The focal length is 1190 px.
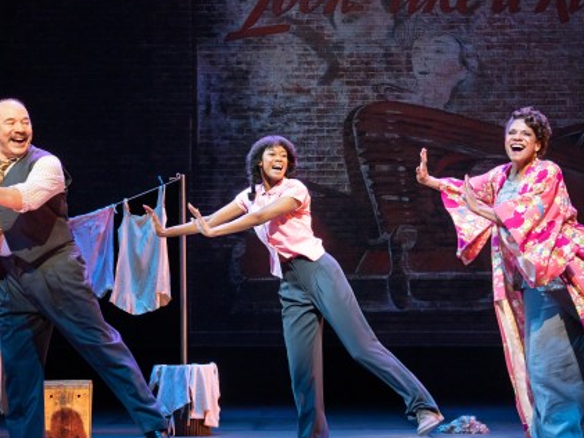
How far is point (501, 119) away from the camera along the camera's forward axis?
1040 centimetres

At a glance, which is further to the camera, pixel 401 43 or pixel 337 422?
pixel 401 43

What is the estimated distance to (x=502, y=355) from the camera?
10.4m

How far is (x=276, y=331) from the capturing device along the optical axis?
34.2 feet

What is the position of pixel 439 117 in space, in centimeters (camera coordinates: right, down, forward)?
(129, -90, 1044)

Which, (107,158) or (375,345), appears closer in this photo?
(375,345)

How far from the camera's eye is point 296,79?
10.5 m

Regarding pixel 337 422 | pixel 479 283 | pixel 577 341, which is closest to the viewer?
pixel 577 341

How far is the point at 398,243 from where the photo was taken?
10381 mm

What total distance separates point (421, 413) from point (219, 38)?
19.4 ft

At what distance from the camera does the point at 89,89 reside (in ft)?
34.9

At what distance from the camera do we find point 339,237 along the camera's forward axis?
10435 mm

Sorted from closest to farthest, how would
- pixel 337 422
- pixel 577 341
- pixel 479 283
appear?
1. pixel 577 341
2. pixel 337 422
3. pixel 479 283

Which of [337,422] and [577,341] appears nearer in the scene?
[577,341]

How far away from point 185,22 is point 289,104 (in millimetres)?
1205

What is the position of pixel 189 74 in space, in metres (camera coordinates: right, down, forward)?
(-0.92, -1.30, 10.61)

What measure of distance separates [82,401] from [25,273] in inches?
86.2

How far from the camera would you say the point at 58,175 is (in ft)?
15.1

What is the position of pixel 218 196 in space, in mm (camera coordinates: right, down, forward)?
(-650, -203, 10482)

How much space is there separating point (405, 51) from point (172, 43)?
6.85ft

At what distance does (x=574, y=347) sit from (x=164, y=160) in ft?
20.5

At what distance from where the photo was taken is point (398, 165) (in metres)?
10.4

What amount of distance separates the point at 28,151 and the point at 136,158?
5878 mm
